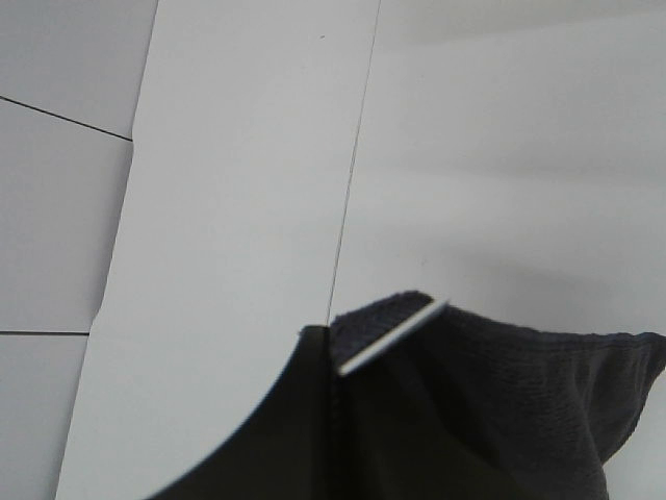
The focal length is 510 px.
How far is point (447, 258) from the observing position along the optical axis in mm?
574

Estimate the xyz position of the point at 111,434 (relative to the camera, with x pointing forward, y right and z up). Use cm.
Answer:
(92.4, -39.1, -37.0)

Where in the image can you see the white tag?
[391, 335]

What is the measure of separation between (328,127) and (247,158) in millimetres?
168

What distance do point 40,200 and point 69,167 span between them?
3.22 inches

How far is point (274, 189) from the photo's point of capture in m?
0.773

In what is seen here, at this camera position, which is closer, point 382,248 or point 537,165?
point 537,165

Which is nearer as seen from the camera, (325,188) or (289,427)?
(289,427)

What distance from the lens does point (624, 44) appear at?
1.620 feet

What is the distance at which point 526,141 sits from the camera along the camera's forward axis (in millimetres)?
540

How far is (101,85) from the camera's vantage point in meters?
1.021

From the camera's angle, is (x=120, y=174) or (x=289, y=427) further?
(x=120, y=174)

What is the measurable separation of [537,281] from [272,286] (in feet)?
1.220

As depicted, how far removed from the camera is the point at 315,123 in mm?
740

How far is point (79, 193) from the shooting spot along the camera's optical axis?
99.1 centimetres

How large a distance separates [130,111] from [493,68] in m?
0.774

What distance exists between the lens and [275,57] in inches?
32.37

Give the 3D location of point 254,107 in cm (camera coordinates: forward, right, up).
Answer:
(83.3, -12.4, 19.3)
